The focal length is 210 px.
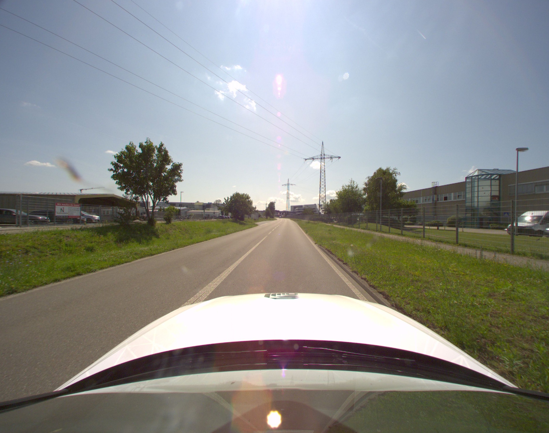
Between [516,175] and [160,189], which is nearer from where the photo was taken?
[160,189]

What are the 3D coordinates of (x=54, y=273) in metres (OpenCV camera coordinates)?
(-5.68, 1.45, 5.20)

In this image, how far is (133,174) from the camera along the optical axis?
14.5 metres

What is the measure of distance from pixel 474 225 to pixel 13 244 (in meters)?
18.2

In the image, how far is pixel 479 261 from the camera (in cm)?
569

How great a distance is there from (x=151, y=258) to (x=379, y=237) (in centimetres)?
1210

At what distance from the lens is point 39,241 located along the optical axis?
780 cm

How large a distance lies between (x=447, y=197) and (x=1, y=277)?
73.7 m

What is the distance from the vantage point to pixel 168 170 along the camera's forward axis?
49.2ft

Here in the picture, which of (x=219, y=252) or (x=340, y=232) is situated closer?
(x=219, y=252)

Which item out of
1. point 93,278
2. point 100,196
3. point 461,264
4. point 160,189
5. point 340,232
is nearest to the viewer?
point 93,278

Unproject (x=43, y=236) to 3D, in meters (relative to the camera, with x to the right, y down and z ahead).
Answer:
(-9.49, 0.87, 8.29)

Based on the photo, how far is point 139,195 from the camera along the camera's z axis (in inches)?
519

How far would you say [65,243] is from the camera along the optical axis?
8.42 m

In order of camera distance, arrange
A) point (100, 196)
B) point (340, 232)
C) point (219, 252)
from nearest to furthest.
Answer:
point (219, 252), point (340, 232), point (100, 196)

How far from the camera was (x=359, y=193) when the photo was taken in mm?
34919

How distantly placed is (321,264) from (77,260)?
7964 mm

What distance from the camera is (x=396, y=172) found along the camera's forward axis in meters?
29.2

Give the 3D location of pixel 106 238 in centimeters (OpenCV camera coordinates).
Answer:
(-880, 117, 1055)

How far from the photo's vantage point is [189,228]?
19.3 meters

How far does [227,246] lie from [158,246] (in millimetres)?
3203

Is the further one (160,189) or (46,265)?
(160,189)

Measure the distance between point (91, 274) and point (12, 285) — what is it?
141cm
